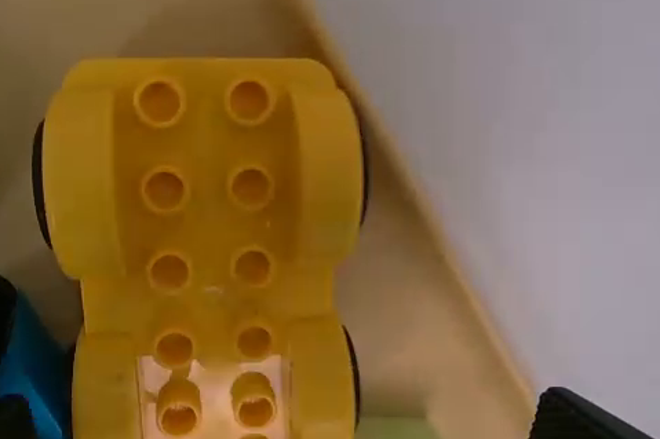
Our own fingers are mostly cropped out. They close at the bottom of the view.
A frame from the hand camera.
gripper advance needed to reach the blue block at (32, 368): 1.7 cm.
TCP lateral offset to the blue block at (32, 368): Left: 5.3 cm.
